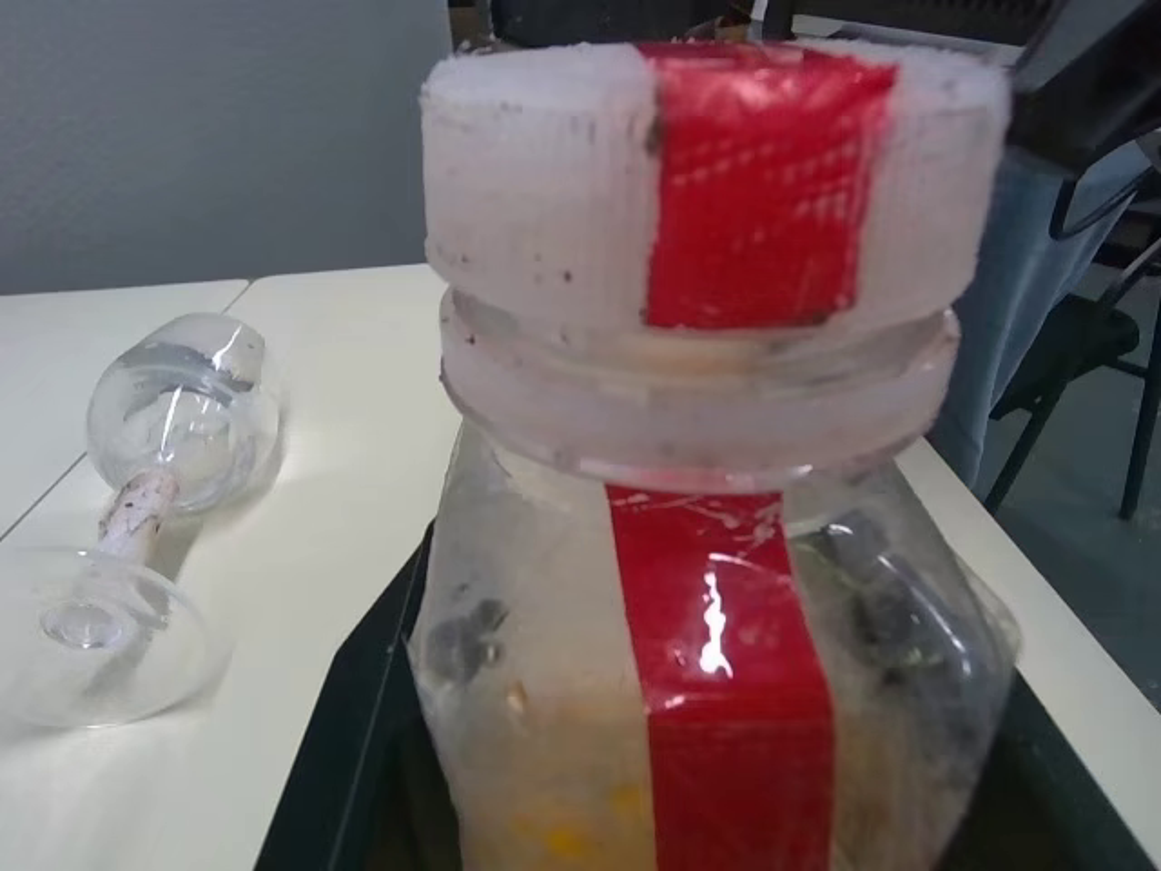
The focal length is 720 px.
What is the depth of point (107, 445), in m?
0.267
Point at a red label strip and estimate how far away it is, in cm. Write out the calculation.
Position in the image: (771, 127)
Edge pixels: (661, 185), (869, 185)
Apparent size = 869 - 661 = 208 px
Physical size ≈ 1.8 cm
Depth = focal length * physical size / apparent size = 720 * 1.8 / 208 = 6.2 cm
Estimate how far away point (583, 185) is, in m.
0.061
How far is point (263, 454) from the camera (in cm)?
30.7
